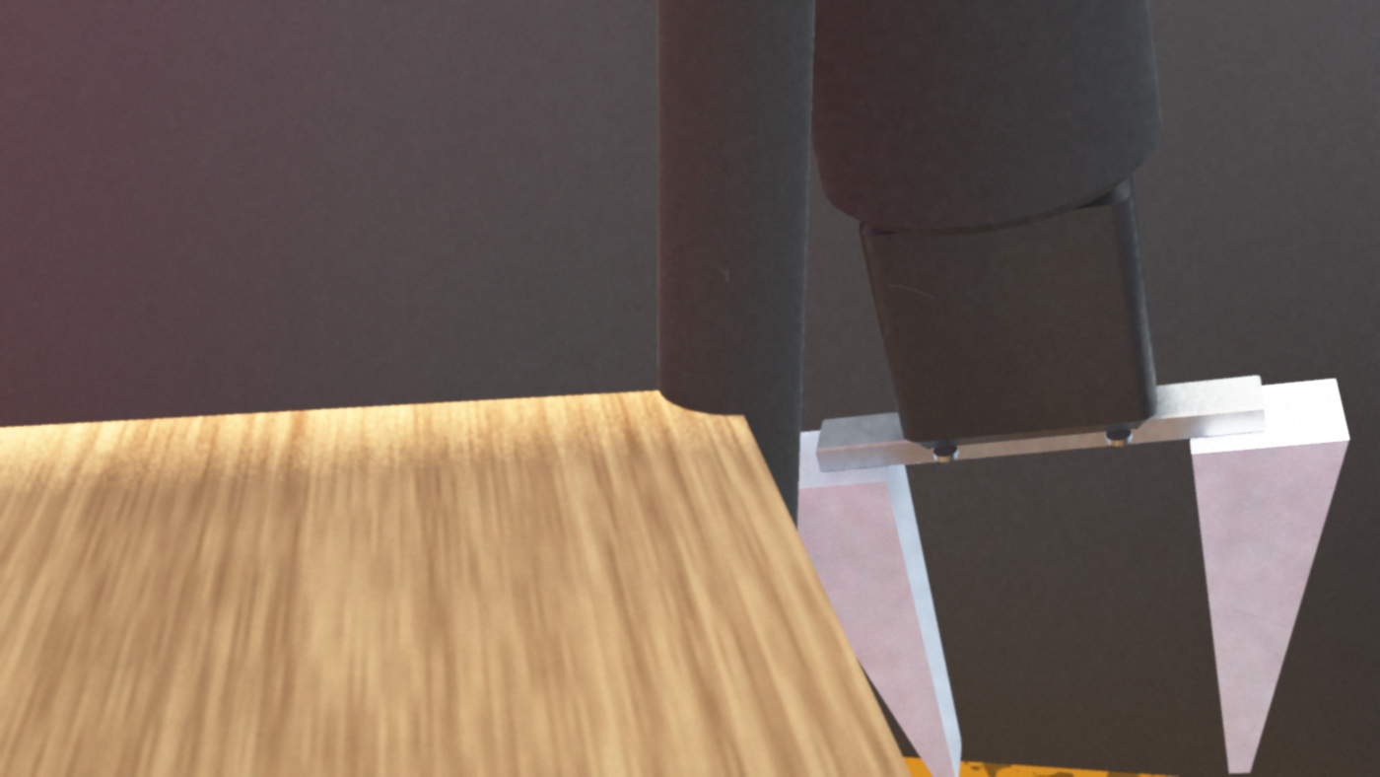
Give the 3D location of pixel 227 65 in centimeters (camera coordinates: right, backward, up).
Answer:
(-14.6, -53.8, 10.2)

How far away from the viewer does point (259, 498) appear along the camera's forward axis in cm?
21.8

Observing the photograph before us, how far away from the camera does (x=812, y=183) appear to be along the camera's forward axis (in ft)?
1.743

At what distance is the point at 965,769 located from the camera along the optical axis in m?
0.602

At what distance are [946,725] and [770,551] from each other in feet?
0.651

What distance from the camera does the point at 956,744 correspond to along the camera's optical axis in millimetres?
399

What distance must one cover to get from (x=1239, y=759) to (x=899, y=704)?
75mm

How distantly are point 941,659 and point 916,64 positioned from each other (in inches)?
6.41

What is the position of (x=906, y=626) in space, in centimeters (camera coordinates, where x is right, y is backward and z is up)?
(4.7, -37.0, -5.2)

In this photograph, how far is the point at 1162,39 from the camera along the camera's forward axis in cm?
50.2

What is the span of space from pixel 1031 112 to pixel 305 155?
0.322 meters

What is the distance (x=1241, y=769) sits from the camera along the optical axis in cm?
37.5

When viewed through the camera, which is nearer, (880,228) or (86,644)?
(86,644)

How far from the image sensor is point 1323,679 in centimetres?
57.7

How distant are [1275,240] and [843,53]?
0.281m

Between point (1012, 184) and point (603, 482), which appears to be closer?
point (603, 482)

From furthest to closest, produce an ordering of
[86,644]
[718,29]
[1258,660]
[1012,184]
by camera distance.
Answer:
1. [1258,660]
2. [1012,184]
3. [718,29]
4. [86,644]

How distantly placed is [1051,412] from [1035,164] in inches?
2.41

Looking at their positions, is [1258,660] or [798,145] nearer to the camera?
[798,145]

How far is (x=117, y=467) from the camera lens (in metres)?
0.226

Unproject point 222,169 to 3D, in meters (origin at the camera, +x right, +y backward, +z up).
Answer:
(-0.152, -0.552, 0.071)

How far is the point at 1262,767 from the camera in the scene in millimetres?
593

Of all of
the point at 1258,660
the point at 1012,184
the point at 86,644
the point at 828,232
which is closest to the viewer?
the point at 86,644
